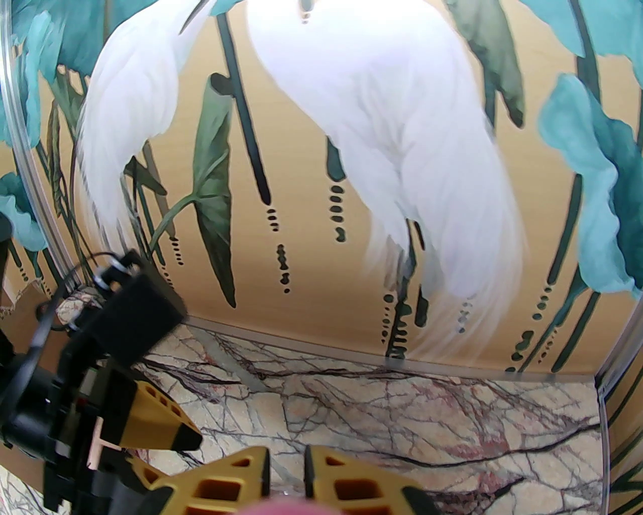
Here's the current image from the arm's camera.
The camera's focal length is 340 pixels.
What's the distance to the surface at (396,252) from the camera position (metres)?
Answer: The depth is 0.390 metres.
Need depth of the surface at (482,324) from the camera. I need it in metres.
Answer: Approximately 0.394 metres.
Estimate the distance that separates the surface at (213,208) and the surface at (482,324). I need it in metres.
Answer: Looks like 0.403 metres.
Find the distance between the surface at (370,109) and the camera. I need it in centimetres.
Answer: Estimated at 31.0 centimetres.
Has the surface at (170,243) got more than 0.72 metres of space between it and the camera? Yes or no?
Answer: No
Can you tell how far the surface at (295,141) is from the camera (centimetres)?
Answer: Close to 36.1 centimetres.
